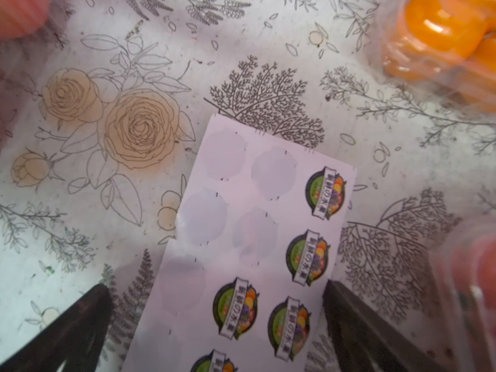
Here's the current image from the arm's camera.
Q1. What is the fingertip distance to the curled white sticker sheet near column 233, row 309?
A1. My estimate: 0.4 in.

